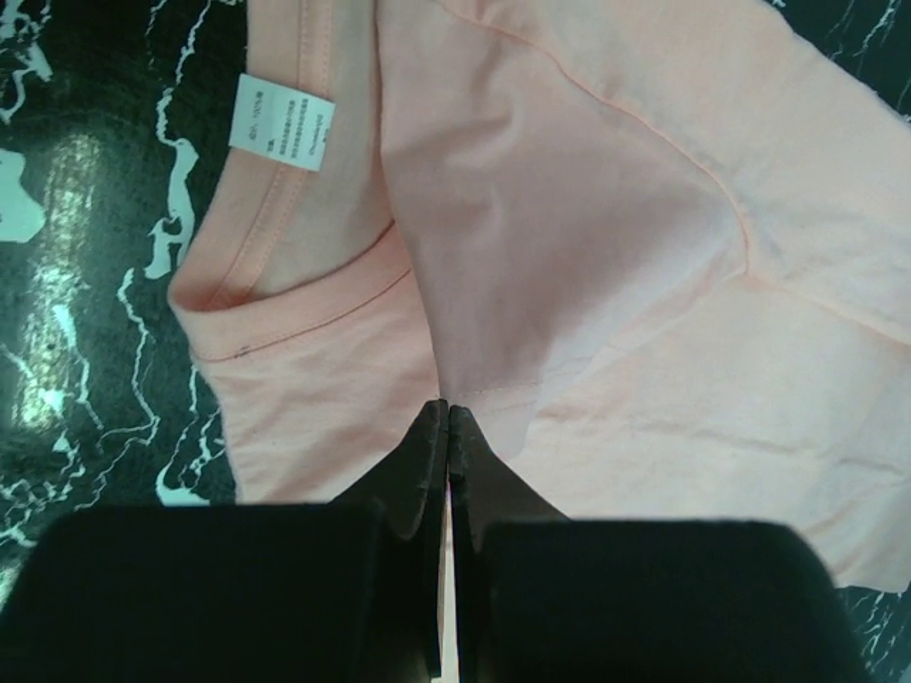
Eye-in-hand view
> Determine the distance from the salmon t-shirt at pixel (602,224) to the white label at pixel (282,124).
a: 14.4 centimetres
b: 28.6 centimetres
a
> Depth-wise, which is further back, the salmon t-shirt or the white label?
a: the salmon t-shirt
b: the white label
a
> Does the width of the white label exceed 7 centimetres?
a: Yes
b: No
b
